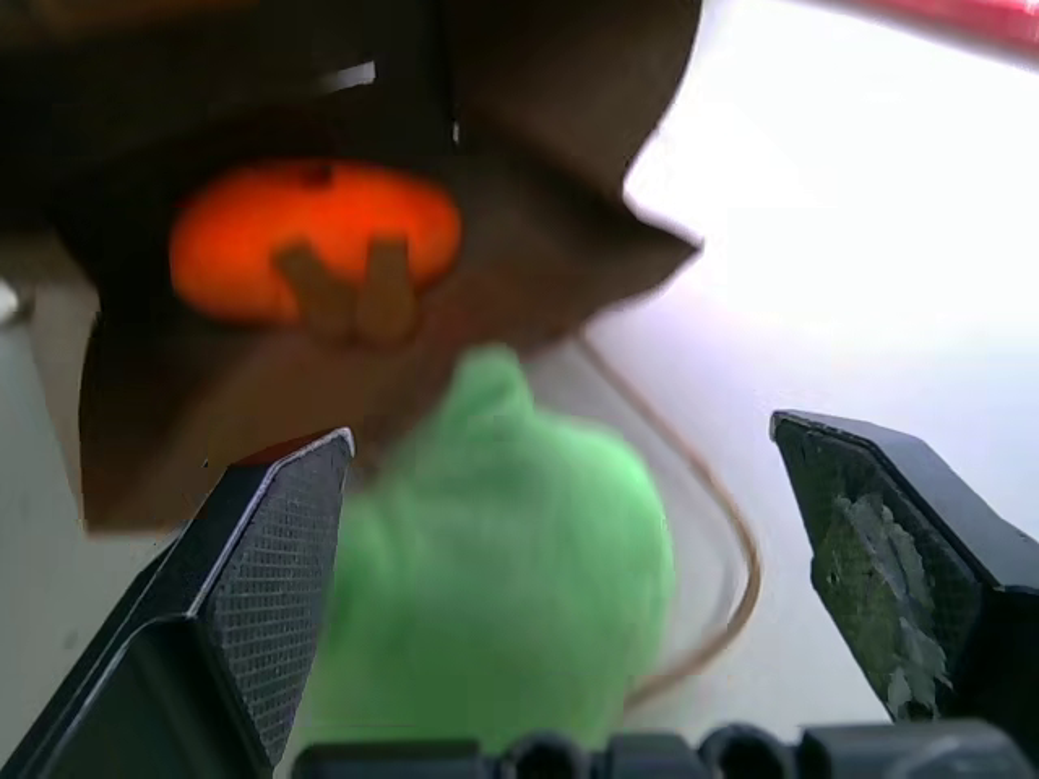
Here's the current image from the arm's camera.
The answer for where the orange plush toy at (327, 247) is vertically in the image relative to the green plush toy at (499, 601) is up.
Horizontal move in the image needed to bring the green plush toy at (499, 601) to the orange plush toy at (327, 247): left.
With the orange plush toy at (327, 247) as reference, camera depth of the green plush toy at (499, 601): closer.
